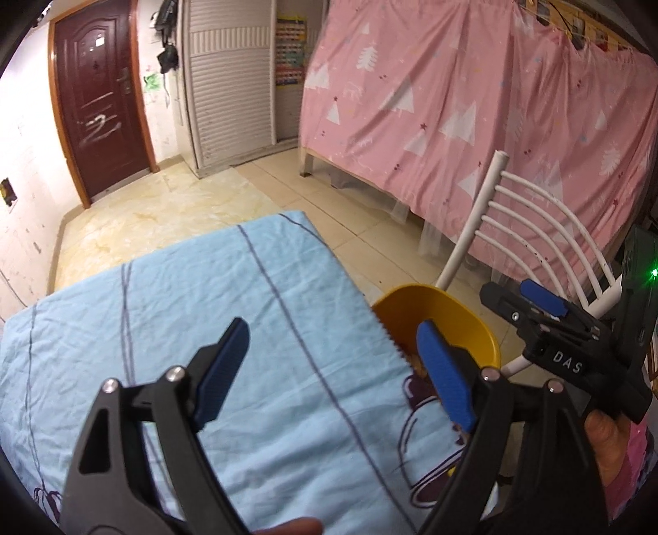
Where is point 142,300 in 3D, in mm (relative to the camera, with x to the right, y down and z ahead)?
(-205, 43, 213)

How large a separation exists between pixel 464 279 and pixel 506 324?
358 mm

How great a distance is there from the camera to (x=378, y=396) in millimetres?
176

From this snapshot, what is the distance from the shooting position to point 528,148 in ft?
2.705

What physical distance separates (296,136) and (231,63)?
3.441 ft

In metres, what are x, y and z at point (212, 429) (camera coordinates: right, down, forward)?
(-0.091, 0.127, 0.144)

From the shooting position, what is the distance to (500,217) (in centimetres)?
97.8

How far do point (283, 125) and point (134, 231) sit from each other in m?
1.602

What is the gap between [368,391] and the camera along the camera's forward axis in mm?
179

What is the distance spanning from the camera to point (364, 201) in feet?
5.522

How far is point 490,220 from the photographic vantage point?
0.449 meters

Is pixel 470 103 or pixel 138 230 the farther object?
pixel 138 230

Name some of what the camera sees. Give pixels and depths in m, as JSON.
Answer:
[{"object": "bin", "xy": [452, 321], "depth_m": 0.406}, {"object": "light blue tablecloth", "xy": [206, 309], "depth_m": 0.218}]

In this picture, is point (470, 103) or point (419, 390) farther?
point (470, 103)

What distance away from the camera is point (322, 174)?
1.947 m

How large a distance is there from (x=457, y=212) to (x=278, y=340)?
1.158 metres

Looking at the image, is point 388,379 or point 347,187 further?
point 347,187

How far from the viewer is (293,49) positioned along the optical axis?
1.631 metres
